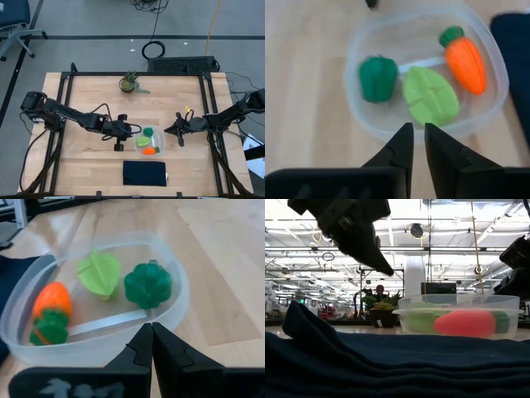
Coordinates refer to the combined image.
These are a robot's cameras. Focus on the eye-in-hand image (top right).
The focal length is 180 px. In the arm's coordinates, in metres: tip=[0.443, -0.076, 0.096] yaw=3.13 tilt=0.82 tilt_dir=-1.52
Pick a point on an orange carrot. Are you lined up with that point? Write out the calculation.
Orange carrot: pixel (465, 61)
Where the gripper would land if lowered straight down: (419, 158)
Gap right in the picture ≈ 0.055 m
Gap up in the picture ≈ 0.097 m
Picture right, in the arm's axes = (cos(yaw), sin(yaw)) = (cos(3.13), sin(3.13)) = (-1.000, 0.012)
Picture up, in the arm's axes = (-sin(yaw), cos(yaw)) = (-0.012, -1.000)
Move = gap right × picture right + gap up × picture up = 0.055 × (-1.000, 0.012) + 0.097 × (-0.012, -1.000) = (-0.056, -0.096) m
Goal = tip + move = (0.443, -0.076) + (-0.056, -0.096) = (0.387, -0.172) m
Length of the move = √((-0.056)² + (-0.096)²) = 0.111 m
Lined up (within 0.02 m)? 0.111 ≥ 0.02, so no
